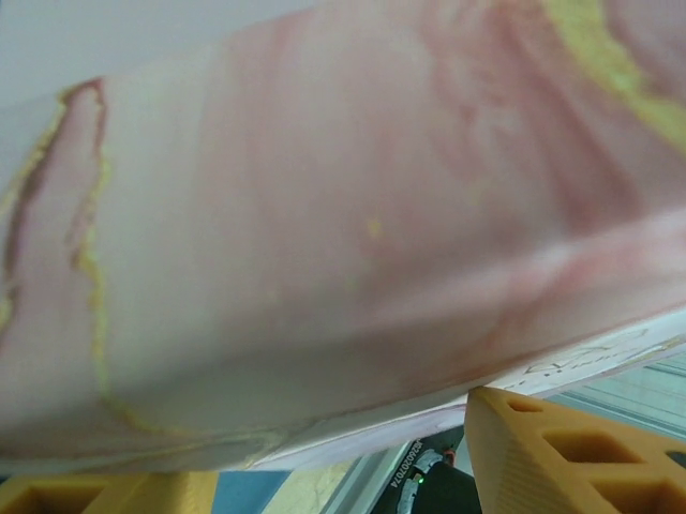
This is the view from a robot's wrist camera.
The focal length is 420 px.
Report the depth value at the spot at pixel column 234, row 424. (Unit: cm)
The camera is 6.1 cm from the spot at pixel column 234, row 424.
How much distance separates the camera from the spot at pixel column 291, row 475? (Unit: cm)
It's about 23.5 cm away.
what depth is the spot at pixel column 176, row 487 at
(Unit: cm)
About 6.9 cm from the camera.
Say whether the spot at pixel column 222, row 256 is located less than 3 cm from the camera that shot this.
nope
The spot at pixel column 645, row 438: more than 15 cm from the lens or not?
nope
